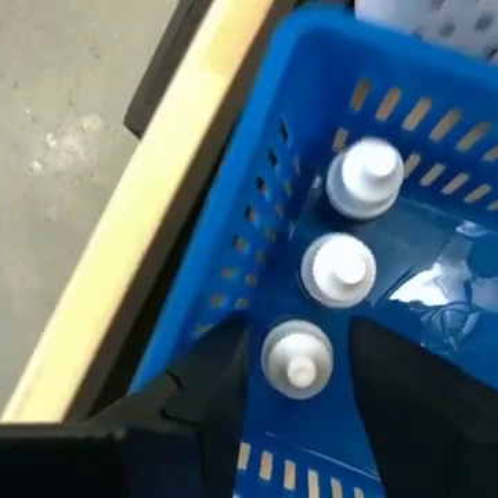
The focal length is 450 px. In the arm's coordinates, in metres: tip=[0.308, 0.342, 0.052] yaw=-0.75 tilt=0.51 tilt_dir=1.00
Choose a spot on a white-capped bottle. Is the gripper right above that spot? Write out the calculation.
White-capped bottle: pixel (298, 356)
Going straight down, the gripper lands at: (299, 331)
Error right in the image ≈ 0.000 m
Error up in the image ≈ -0.006 m
Image right, in the arm's axes = (cos(yaw), sin(yaw)) = (cos(-0.75), sin(-0.75)) = (0.732, -0.682)
Image up, in the arm's axes = (-sin(yaw), cos(yaw)) = (0.682, 0.732)
Move = error right × image right + error up × image up = 0.000 × (0.732, -0.682) + (-0.006) × (0.682, 0.732) = (-0.004, -0.004) m
Target = tip + move = (0.308, 0.342) + (-0.004, -0.004) = (0.304, 0.338) m
Length of the move = √((-0.004)² + (-0.004)²) = 0.006 m
Lined up (within 0.02 m)? 0.006 < 0.02, so yes
